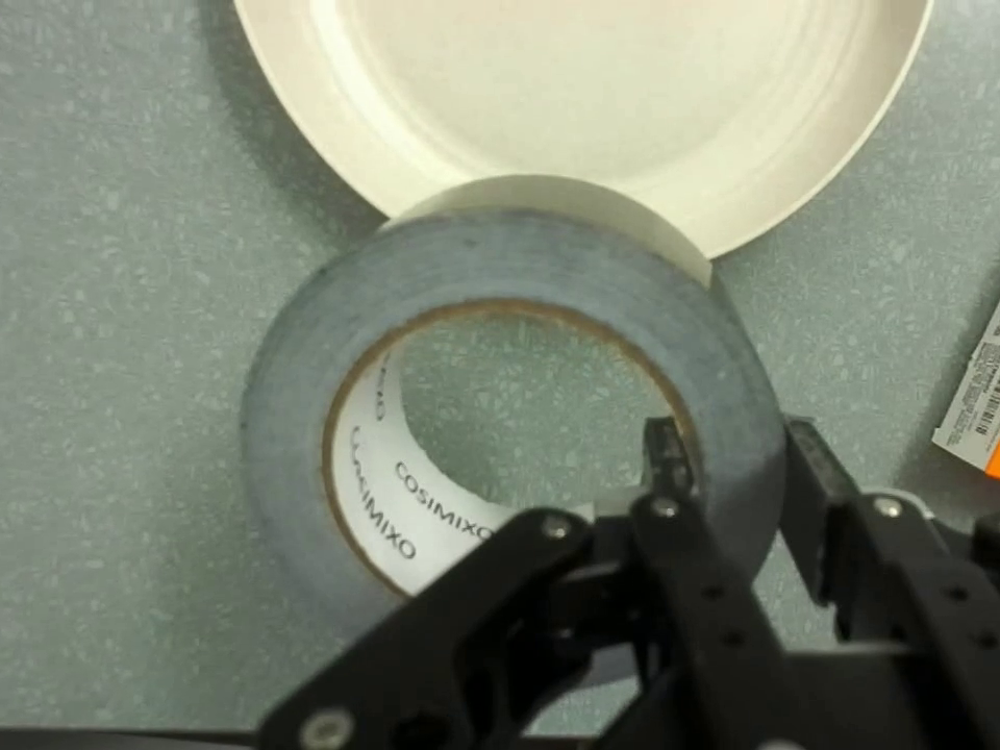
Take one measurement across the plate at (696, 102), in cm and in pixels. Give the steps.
True span ≈ 20.7 cm
Edge pixels: (300, 128), (873, 128)
Span in the image = 873 - 300 = 573 px
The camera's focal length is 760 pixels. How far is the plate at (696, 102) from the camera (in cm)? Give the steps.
Depth = focal length · true span / span in the image = 760 · 20.7 / 573 = 27.5 cm
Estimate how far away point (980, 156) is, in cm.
32.2
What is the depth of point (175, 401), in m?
0.324
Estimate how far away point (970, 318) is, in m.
0.337
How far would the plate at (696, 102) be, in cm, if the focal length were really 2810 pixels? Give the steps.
Depth = focal length · true span / span in the image = 2810 · 20.7 / 573 = 101.5 cm
